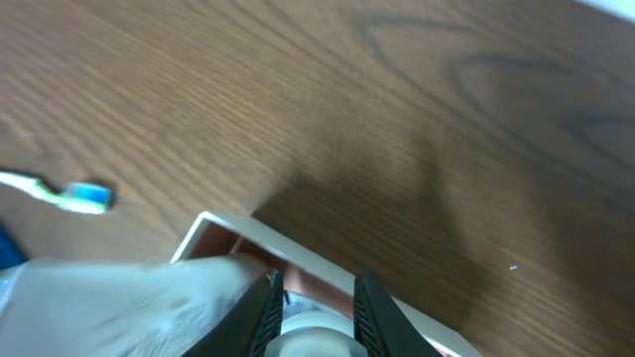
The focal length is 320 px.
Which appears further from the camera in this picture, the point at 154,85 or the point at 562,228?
the point at 154,85

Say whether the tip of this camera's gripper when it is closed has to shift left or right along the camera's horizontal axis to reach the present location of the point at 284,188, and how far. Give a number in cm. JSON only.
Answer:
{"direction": "left", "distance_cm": 2.5}

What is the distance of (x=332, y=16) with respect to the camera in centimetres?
29.3

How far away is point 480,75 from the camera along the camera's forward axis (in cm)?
27.3

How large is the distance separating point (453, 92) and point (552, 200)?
116mm

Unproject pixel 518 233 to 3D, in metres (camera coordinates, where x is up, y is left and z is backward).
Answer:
(-0.045, -0.161, -0.252)

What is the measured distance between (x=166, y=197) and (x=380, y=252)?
0.189 metres

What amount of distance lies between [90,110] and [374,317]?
0.336m

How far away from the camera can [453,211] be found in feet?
0.848

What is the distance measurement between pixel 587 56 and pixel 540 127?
75 mm

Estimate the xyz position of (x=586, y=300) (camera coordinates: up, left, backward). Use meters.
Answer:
(-0.094, -0.205, -0.241)

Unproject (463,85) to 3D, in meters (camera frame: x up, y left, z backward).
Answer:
(0.078, -0.127, -0.273)

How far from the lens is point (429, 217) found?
0.852 ft

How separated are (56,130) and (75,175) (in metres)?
0.050

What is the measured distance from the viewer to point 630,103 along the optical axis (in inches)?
10.19

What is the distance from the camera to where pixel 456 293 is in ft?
0.818

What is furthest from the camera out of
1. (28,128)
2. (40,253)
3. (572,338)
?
(28,128)

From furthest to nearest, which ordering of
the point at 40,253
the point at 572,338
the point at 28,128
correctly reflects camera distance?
the point at 28,128
the point at 40,253
the point at 572,338

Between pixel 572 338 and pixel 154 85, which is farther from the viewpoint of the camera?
pixel 154 85

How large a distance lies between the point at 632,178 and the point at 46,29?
54.3 centimetres

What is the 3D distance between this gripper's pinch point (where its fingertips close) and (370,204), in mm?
177

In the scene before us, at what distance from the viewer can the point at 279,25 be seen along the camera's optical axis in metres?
0.296

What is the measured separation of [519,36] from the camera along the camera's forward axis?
275 mm

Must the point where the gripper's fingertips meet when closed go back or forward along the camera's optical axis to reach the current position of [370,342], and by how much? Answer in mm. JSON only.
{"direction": "back", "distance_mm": 22}

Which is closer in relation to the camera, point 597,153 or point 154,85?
point 597,153

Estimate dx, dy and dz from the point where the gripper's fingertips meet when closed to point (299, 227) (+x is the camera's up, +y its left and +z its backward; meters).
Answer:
(-0.007, 0.013, -0.173)

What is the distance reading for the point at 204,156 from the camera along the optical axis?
284 mm
